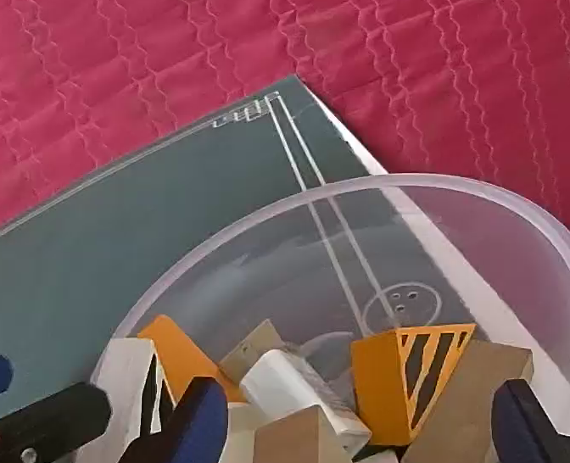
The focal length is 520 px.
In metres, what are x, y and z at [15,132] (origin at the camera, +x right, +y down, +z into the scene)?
(-0.372, -0.135, 0.643)

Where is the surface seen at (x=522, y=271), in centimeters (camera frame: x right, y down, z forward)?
(10.5, 1.8, 21.4)

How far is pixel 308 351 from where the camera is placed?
24.5cm

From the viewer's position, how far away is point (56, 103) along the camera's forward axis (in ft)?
2.09

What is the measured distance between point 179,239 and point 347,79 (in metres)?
0.38

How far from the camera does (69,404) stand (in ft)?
0.49

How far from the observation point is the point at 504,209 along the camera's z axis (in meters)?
0.23

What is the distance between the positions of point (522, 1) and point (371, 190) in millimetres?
550

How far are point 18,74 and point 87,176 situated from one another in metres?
0.17

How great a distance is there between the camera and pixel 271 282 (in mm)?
298

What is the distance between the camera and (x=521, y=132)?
0.73m

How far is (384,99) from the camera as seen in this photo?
0.68 meters

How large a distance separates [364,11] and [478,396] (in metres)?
0.58

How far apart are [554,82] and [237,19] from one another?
480mm

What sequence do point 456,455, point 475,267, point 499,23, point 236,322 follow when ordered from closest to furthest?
point 456,455
point 475,267
point 236,322
point 499,23

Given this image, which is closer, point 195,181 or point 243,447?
point 243,447

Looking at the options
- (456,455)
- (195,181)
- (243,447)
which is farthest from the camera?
(195,181)

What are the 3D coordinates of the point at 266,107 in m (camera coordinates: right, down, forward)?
(-0.023, -0.141, 0.587)

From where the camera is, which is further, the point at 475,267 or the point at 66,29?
the point at 66,29

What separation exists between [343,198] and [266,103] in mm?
328

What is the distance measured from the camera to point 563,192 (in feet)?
2.61

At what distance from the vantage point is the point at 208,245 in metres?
0.30

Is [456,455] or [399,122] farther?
[399,122]
